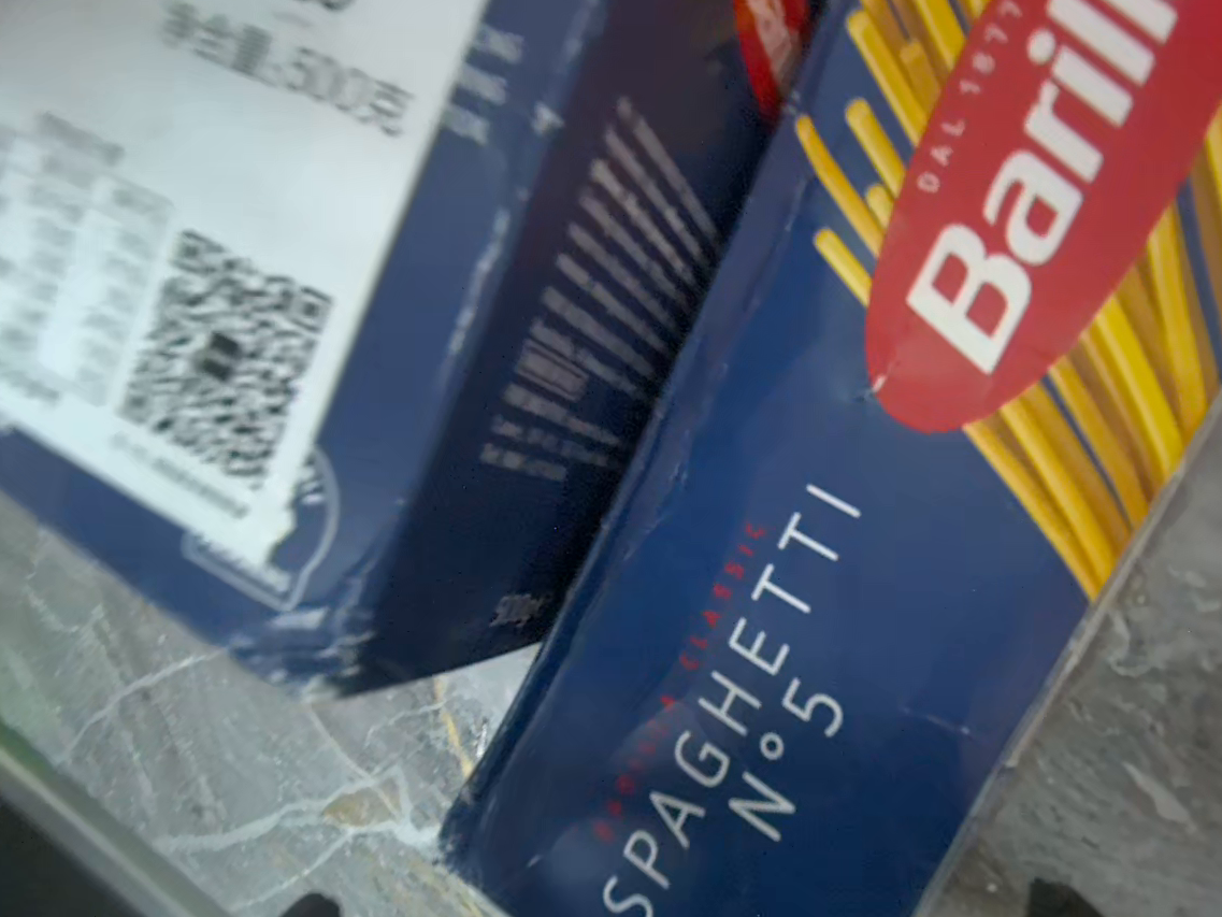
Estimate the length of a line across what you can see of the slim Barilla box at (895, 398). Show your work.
Actual size ~ 6.5 cm
Edges: (705, 304), (1143, 522)
Size in the image = sqrt((1143 - 705)**2 + (522 - 304)**2) = 489 px
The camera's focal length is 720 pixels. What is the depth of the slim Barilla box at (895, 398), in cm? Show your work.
Depth = focal length * actual size / size in the image = 720 * 6.5 / 489 = 9.6 cm
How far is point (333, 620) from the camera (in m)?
0.078
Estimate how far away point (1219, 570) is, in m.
0.119
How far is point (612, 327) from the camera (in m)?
0.099
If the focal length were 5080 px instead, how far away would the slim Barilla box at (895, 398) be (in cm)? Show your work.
Depth = focal length * actual size / size in the image = 5080 * 6.5 / 489 = 67.5 cm
